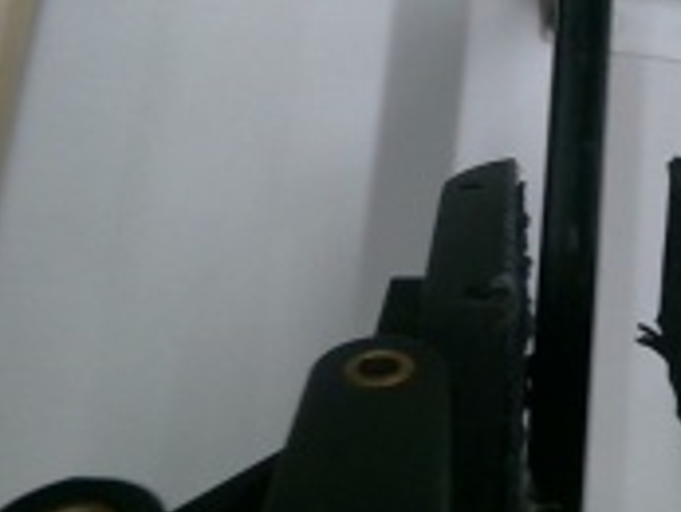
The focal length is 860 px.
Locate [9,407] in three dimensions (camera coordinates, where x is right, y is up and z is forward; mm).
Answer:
(-47, -22, 140)

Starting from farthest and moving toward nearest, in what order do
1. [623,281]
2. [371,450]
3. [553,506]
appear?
[623,281]
[553,506]
[371,450]

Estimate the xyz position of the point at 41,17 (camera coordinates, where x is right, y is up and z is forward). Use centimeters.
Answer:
(-4.7, 3.9, 14.8)

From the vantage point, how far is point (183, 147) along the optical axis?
0.14 meters

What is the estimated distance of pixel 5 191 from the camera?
0.475 feet

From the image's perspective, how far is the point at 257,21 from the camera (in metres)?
0.15

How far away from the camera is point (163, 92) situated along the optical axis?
145 mm

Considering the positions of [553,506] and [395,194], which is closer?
[553,506]

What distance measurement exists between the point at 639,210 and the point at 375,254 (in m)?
0.04

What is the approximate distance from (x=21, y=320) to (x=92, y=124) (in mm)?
32

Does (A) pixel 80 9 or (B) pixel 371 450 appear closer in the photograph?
(B) pixel 371 450

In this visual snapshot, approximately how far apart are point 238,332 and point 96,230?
27mm

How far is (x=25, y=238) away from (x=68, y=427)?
0.096ft

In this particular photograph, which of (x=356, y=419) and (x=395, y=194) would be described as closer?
(x=356, y=419)

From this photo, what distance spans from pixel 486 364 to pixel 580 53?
0.04m

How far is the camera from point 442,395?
6.8 cm

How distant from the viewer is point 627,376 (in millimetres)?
136

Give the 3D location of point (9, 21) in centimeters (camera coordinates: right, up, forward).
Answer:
(-10.6, 7.8, 30.2)

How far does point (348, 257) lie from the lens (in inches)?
5.53

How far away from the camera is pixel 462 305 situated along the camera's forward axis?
0.08 metres

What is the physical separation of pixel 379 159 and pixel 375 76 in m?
0.01

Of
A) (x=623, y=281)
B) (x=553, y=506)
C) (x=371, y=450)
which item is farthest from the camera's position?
(x=623, y=281)

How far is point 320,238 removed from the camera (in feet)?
0.46
